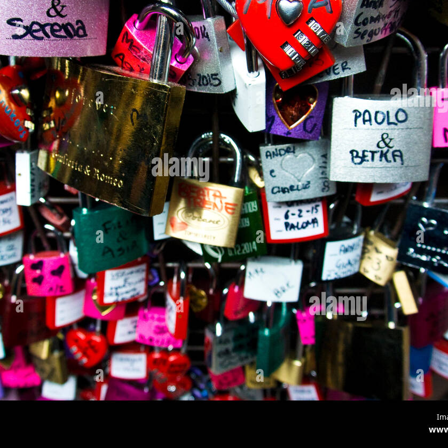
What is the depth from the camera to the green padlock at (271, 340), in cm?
33.8
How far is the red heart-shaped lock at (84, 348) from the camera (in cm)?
36.0
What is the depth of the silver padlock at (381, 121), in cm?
25.6
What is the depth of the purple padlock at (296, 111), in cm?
26.4
